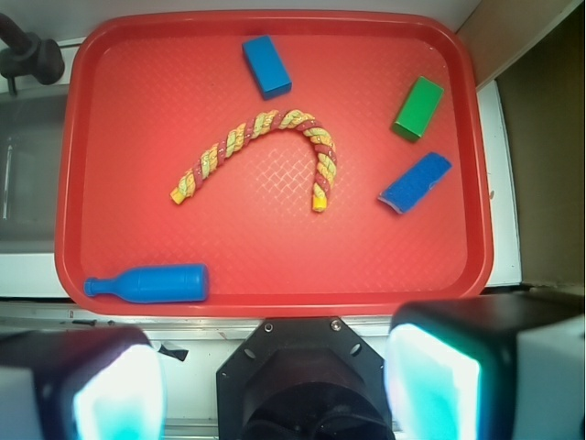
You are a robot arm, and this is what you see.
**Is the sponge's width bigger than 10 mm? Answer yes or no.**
Yes.

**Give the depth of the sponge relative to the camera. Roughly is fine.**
Approximately 281 mm.

